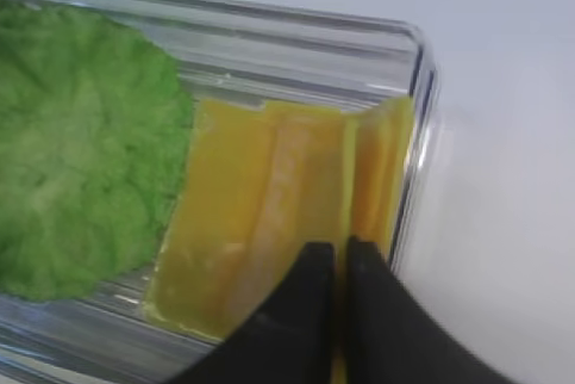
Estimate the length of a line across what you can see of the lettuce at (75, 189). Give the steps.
Real size: about 11.2 cm
Opposite edges: (75, 8), (75, 296)
Size in the image = 296 - 8 = 288 px
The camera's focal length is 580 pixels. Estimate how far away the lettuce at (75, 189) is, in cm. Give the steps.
Depth = focal length * real size / size in the image = 580 * 11.2 / 288 = 22.6 cm
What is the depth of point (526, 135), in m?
0.222
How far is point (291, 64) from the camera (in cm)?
25.2
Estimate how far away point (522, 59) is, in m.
0.227
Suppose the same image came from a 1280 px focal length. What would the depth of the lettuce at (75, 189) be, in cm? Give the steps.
Depth = focal length * real size / size in the image = 1280 * 11.2 / 288 = 49.8 cm
